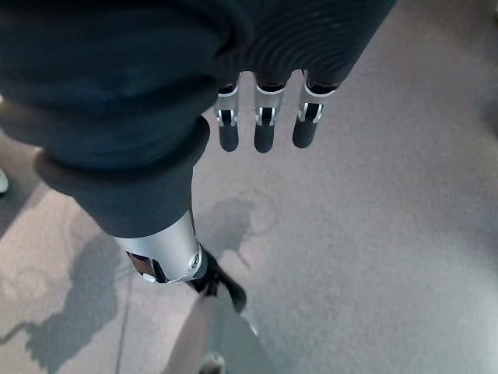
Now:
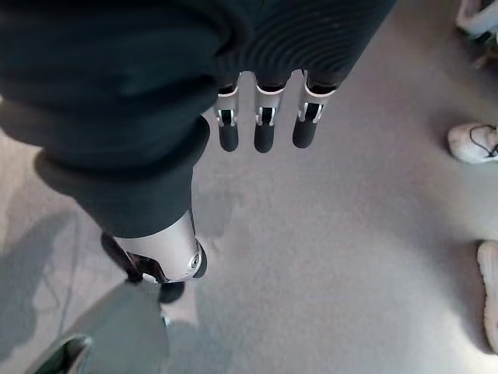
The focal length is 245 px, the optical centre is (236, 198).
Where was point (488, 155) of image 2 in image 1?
out of view
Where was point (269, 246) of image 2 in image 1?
[329, 253]
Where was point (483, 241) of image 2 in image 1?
out of view
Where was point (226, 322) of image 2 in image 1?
[291, 333]
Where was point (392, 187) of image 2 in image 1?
[453, 184]
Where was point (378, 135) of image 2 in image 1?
[431, 132]
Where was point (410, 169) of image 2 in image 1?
[470, 164]
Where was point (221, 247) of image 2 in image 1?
[279, 256]
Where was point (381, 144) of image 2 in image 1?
[436, 140]
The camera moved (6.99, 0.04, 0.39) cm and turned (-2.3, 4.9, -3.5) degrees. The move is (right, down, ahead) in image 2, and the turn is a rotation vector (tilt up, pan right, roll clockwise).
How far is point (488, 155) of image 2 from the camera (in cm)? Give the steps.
Same point in image 1: out of view, so can't triangulate
Depth ≈ 59.6 cm
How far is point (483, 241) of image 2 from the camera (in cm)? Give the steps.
Same point in image 1: out of view, so can't triangulate
Depth ≈ 59.8 cm
